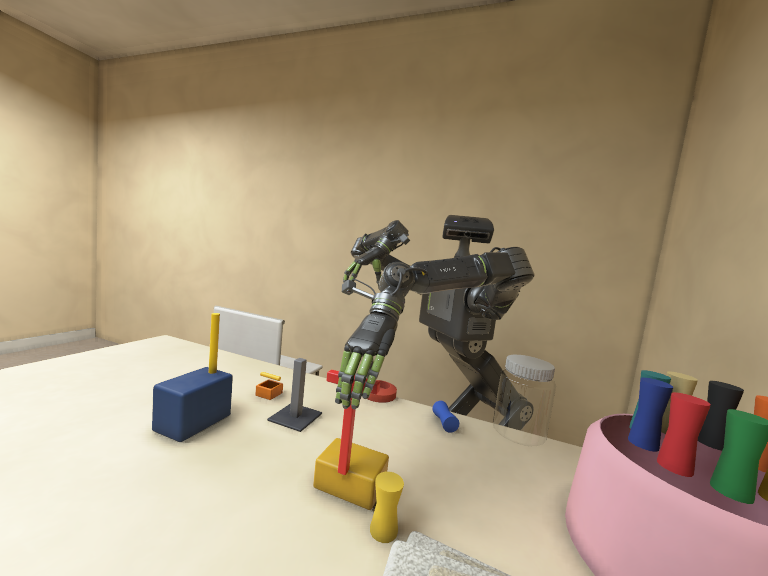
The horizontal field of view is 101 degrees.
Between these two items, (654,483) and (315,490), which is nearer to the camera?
(654,483)

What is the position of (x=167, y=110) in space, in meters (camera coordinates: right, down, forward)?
(-1.880, -1.541, 2.754)

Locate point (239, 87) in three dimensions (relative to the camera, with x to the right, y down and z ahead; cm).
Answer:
(-113.0, -156.8, 248.1)

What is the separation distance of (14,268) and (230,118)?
224.8 cm

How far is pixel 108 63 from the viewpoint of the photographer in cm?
296.6

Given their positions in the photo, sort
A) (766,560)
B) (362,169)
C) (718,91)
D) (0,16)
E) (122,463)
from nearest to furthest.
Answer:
(766,560) < (122,463) < (718,91) < (362,169) < (0,16)

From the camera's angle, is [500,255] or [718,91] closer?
[500,255]

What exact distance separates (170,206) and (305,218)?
1.41 m

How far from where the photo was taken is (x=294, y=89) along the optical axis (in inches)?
91.21

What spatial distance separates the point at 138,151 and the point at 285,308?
6.869 ft

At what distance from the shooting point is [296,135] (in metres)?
2.34

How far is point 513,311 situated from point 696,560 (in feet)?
5.08

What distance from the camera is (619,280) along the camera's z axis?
1.72m

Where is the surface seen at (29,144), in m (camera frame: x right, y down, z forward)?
(-2.976, -1.204, 2.663)

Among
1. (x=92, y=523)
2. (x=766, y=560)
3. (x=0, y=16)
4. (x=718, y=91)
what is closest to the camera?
(x=766, y=560)

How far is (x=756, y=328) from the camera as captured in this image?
0.99 meters

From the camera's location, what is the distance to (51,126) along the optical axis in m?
2.77

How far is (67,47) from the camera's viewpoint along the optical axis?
9.171 ft

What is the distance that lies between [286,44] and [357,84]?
0.68m

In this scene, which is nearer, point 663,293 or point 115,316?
point 663,293

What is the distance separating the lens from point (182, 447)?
28.33 inches

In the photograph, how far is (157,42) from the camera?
2605mm

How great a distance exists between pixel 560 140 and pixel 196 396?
2.06 meters
